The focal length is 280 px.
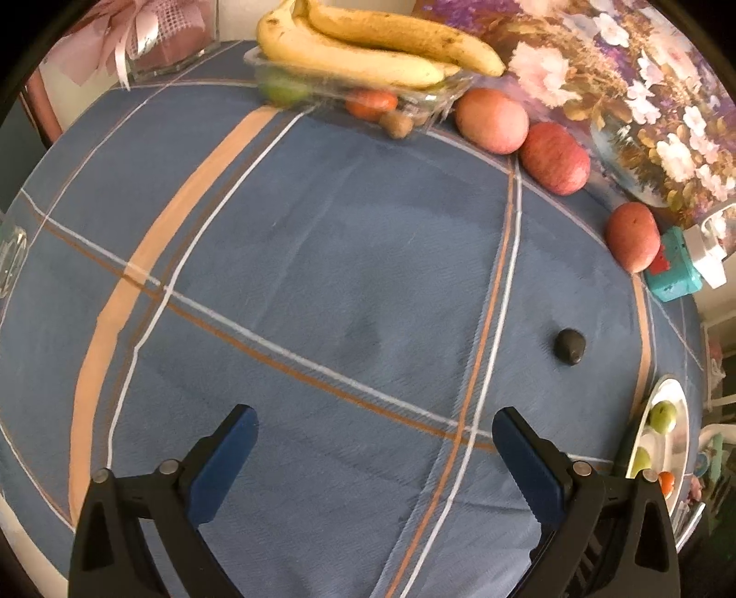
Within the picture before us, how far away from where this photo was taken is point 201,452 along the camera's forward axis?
6.7cm

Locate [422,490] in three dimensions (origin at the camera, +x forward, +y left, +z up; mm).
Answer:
(134, -28, -93)

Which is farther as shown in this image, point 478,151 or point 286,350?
point 478,151

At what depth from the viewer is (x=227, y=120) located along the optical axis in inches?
6.89

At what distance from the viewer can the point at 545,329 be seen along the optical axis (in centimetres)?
17.5

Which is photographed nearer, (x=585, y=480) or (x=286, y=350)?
(x=585, y=480)

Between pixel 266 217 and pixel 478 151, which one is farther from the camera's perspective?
pixel 478 151

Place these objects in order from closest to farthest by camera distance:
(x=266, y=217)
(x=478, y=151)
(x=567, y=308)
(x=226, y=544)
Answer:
1. (x=226, y=544)
2. (x=266, y=217)
3. (x=567, y=308)
4. (x=478, y=151)

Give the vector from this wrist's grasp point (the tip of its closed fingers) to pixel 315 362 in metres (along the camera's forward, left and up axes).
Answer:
(0.011, 0.029, 0.014)

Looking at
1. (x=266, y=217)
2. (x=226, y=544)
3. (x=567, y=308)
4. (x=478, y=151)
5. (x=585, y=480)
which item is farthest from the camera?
(x=478, y=151)

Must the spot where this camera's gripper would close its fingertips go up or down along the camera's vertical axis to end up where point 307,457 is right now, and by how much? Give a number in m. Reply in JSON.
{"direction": "down", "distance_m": 0.033}

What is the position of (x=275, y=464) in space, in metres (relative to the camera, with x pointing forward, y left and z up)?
(0.124, 0.049, -0.072)

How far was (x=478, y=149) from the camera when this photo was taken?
213mm

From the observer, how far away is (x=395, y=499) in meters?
0.130

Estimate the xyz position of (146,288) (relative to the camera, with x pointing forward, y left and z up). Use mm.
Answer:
(131, 138, 21)

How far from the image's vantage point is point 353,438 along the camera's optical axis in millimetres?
136

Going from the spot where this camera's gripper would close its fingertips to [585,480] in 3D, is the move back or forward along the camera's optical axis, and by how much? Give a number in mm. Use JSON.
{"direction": "back", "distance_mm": 77}

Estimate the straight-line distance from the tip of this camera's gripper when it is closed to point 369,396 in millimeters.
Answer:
13

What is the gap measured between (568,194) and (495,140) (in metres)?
0.098

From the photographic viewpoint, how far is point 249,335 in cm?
13.9

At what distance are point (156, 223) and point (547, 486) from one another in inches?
9.55

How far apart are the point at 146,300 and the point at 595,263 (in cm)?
36.5

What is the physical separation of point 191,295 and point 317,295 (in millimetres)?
75

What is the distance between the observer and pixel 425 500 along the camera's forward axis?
133mm

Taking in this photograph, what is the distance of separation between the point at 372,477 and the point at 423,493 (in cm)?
3.1

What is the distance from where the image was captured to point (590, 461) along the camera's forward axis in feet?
0.515

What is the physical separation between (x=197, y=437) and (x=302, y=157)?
19.2 cm
